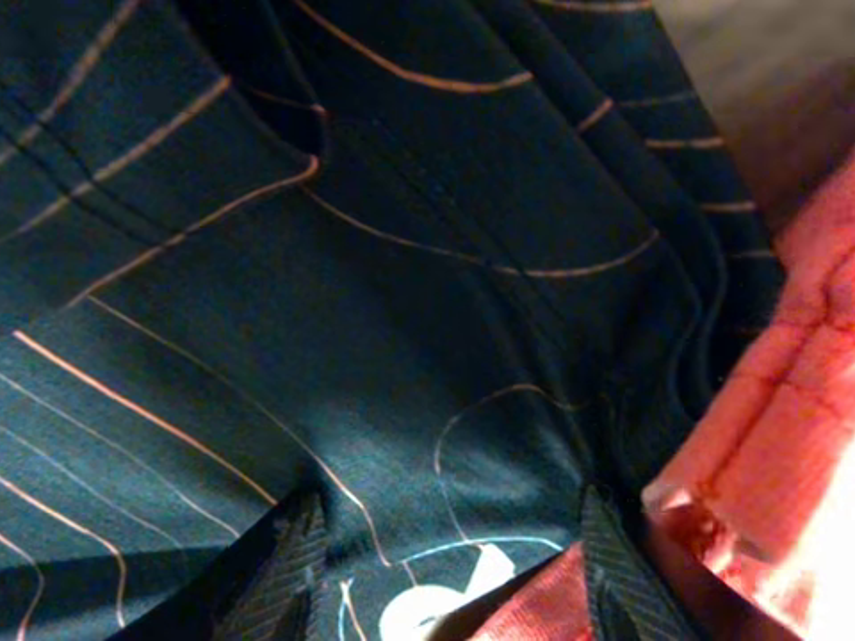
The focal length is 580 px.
What is the fingertip distance to the patterned cloth at (326,246)?

5.0 cm

